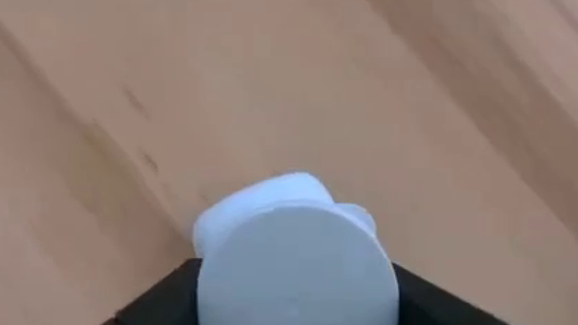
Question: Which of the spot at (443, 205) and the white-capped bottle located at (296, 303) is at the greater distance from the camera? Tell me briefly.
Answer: That's the spot at (443, 205).

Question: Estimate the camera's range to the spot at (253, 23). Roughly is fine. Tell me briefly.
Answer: Somewhere near 17 cm.

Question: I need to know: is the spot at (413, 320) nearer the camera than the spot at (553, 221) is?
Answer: Yes.

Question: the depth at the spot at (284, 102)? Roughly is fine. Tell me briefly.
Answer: It's roughly 17 cm from the lens.

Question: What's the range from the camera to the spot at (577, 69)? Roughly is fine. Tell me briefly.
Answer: About 17 cm.

